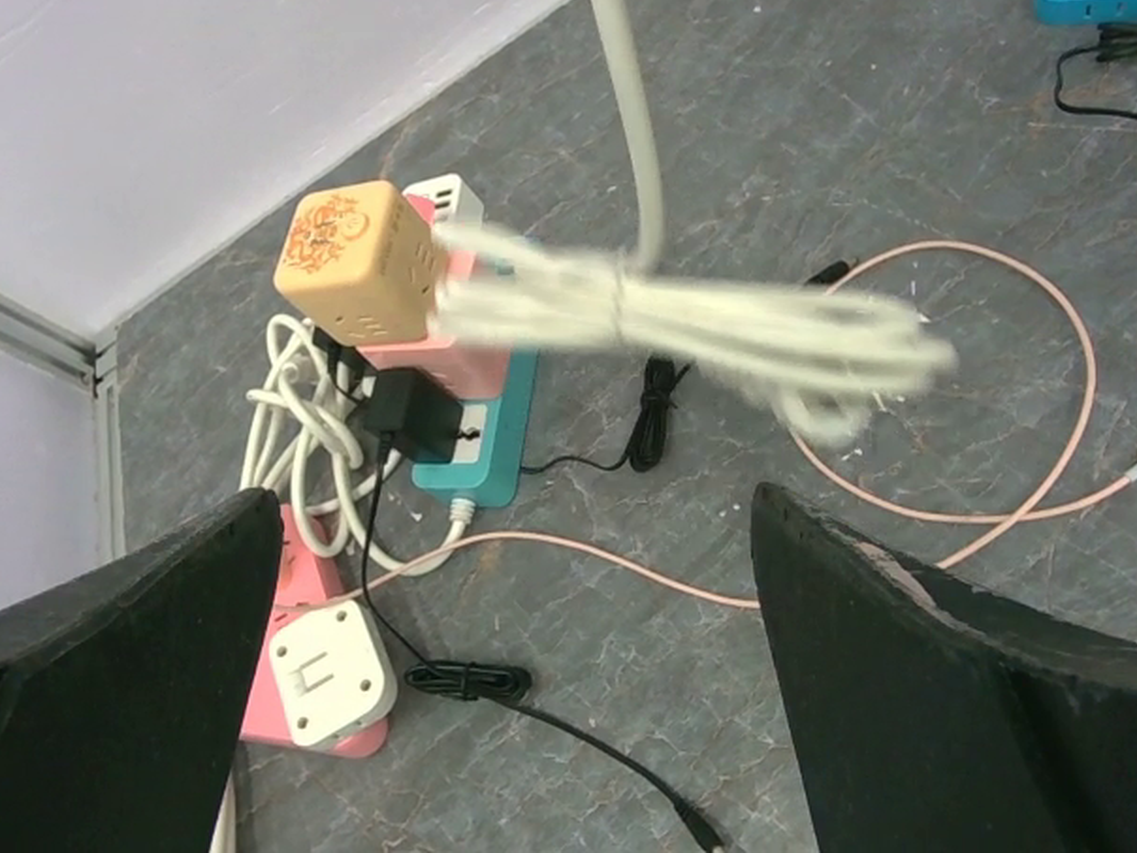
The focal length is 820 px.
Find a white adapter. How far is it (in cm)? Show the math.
Position in the image: (330, 656)
Endpoints: (311, 613), (351, 733)
Span in the image = √((351 − 311)² + (733 − 613)²) = 126 px
Actual span ≈ 6.4 cm
Distance from the camera = focal length × actual span ÷ span in the image = 820 × 6.4 ÷ 126 = 41.7 cm
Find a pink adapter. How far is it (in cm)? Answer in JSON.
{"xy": [307, 575], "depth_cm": 45.6}
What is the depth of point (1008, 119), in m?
0.405
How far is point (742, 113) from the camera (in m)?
0.484
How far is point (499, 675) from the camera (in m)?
0.395
